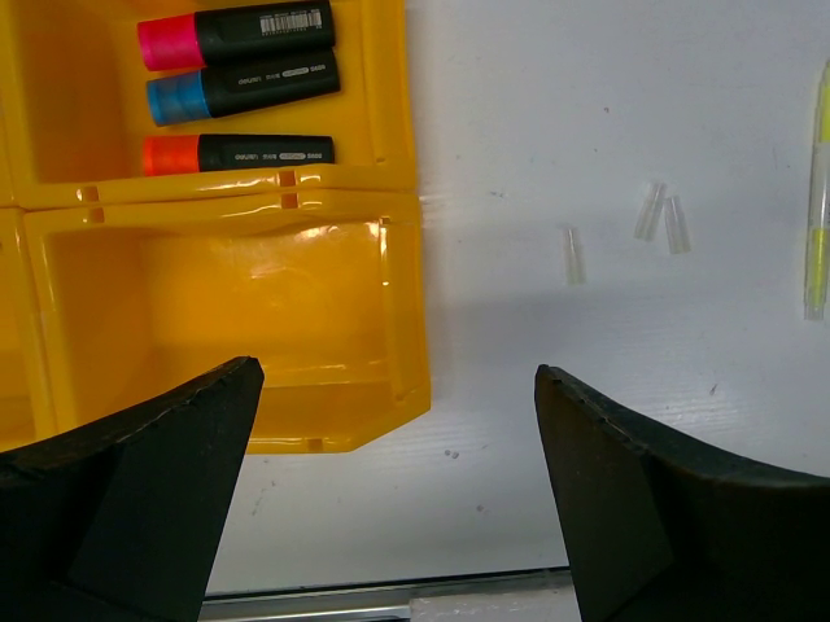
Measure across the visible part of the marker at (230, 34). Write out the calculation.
Actual span ≈ 10.4 cm
Opposite edges: (141, 48), (332, 19)
Apparent span = √((332 - 141)² + (48 - 19)²) = 193 px
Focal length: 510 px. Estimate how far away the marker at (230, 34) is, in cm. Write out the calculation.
Depth = focal length · actual span / apparent span = 510 · 10.4 / 193 = 27.5 cm
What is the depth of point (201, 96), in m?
0.273
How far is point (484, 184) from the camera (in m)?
0.294
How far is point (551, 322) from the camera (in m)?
0.304
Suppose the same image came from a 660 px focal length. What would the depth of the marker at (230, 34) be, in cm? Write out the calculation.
Depth = focal length · actual span / apparent span = 660 · 10.4 / 193 = 35.6 cm
